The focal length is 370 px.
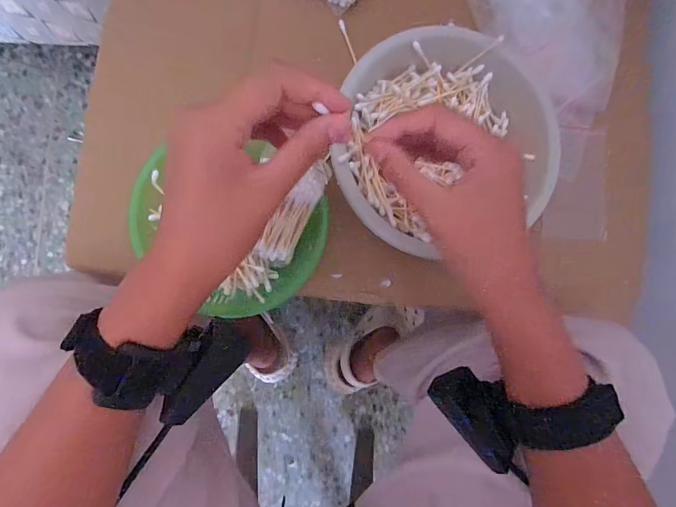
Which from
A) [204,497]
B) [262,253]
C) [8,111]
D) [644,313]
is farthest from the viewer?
[8,111]

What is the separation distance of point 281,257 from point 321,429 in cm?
58.3

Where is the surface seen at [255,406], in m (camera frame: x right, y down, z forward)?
(-0.169, 0.313, 0.752)

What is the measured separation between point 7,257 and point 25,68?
399mm

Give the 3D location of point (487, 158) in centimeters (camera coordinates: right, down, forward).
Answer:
(8.5, -5.4, 20.9)

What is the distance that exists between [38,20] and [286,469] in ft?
3.142

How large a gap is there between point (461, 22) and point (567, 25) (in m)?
0.109

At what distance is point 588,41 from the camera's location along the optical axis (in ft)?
1.260

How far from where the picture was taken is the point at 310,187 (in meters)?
0.289

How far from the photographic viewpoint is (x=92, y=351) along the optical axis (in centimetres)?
19.2

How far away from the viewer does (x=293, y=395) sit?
2.521ft

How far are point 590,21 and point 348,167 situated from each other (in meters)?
0.327

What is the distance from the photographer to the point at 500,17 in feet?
1.266

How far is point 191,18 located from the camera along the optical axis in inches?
14.43

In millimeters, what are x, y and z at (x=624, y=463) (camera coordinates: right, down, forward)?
(175, 129, 225)

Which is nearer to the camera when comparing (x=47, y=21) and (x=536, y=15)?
(x=536, y=15)

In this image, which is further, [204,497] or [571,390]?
[204,497]

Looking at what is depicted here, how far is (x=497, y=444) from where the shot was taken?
256mm

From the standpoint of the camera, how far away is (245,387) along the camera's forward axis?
75.7 centimetres

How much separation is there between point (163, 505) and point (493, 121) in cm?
47.2

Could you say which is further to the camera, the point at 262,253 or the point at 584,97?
the point at 584,97

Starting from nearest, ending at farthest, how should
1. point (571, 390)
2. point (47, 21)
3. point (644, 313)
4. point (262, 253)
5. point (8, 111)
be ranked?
point (571, 390) < point (262, 253) < point (644, 313) < point (47, 21) < point (8, 111)

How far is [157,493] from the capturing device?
344mm
